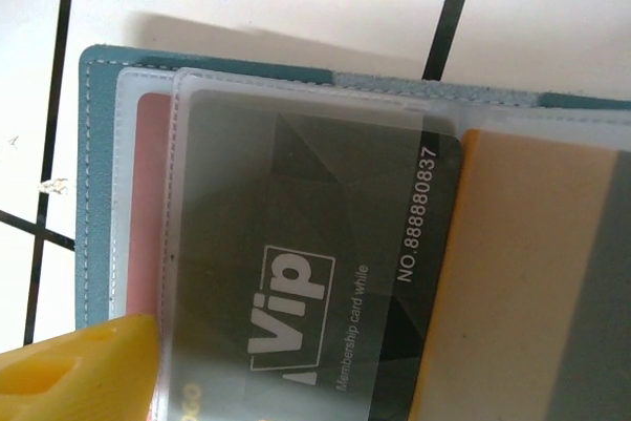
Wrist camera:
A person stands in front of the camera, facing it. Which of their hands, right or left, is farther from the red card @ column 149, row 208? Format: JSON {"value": "left"}
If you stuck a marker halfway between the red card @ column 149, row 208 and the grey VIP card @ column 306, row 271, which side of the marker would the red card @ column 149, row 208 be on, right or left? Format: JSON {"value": "left"}
